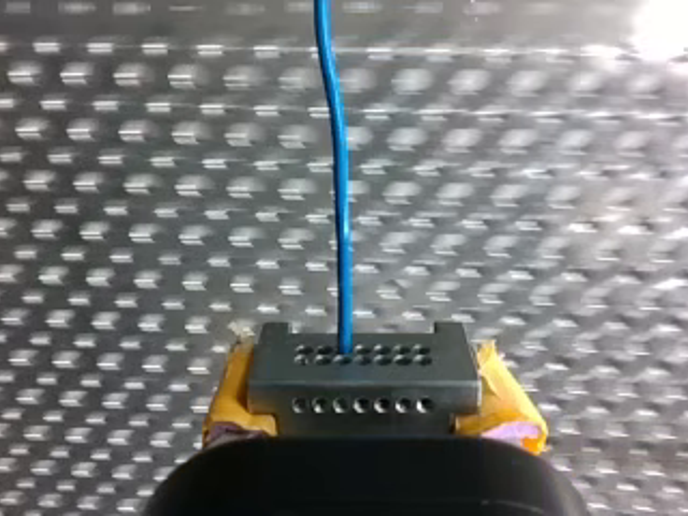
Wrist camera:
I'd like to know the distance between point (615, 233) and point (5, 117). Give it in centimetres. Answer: About 23.2 cm.
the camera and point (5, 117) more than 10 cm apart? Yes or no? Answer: Yes.
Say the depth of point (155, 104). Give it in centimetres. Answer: About 23.9 cm.
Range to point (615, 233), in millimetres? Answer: About 241 mm.
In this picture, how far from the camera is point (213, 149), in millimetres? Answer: About 244 mm.
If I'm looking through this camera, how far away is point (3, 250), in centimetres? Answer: About 26.8 cm.
